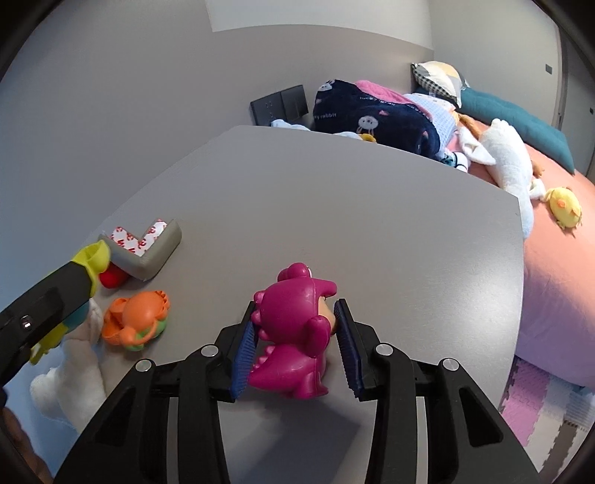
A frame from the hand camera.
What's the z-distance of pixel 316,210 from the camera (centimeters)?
19.9
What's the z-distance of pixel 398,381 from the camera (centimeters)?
5.9
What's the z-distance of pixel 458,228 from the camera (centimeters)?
16.1
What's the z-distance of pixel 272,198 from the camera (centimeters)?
22.1
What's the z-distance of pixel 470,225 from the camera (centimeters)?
16.0
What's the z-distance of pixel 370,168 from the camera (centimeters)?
23.1
